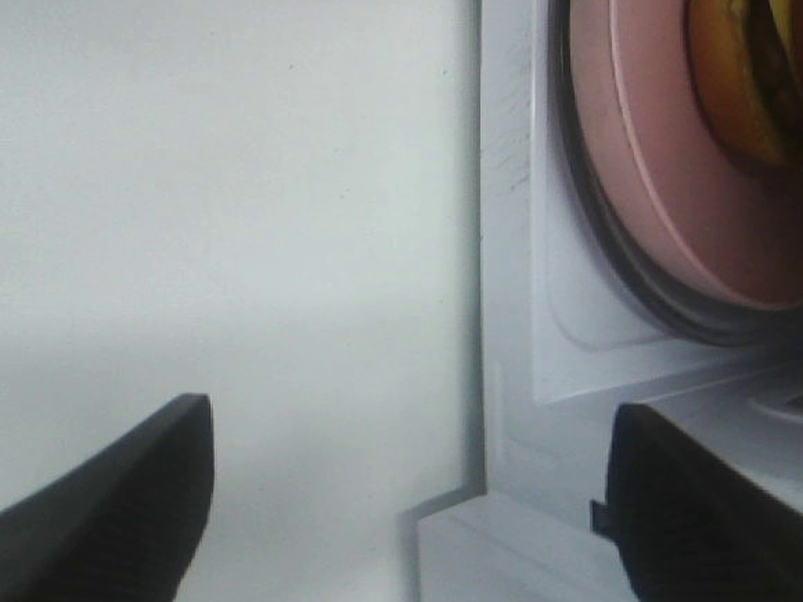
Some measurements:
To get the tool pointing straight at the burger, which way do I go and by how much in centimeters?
Approximately 12.1 cm right and 6.4 cm up.
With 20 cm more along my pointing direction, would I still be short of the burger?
no
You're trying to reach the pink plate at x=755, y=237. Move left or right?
It's right for the pink plate.
